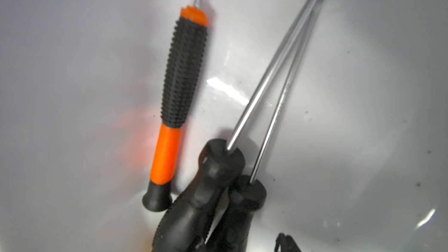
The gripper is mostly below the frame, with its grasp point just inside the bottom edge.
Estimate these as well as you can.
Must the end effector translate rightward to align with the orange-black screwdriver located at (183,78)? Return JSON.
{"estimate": false}

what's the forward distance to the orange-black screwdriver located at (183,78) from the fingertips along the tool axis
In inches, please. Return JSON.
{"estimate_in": 1.1}

